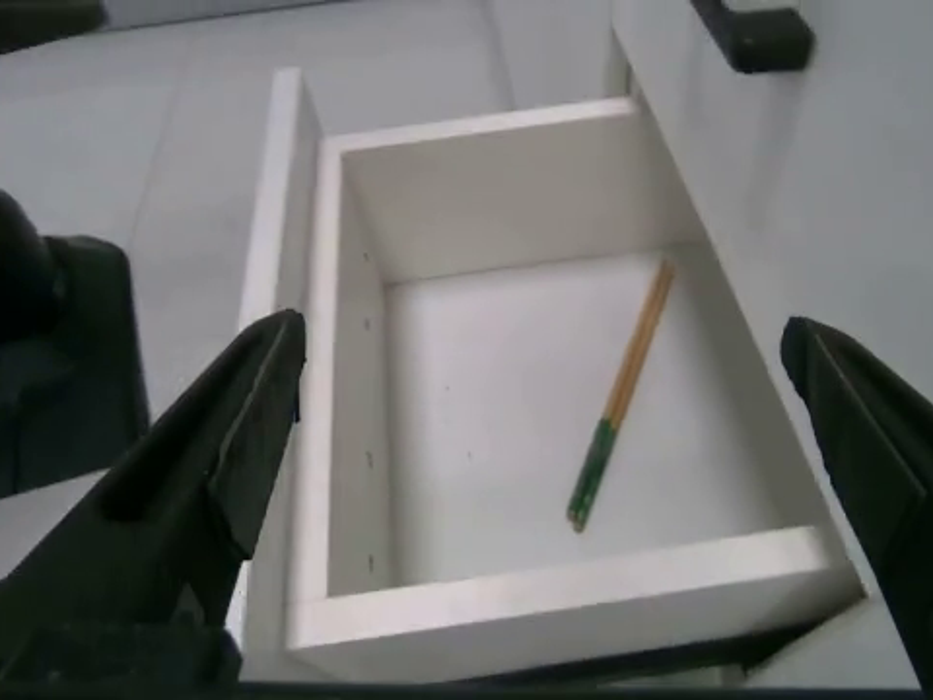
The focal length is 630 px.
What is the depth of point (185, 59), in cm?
144.8
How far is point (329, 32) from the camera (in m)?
1.462
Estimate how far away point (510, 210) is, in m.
0.482
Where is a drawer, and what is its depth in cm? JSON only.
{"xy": [467, 249], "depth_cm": 51.2}
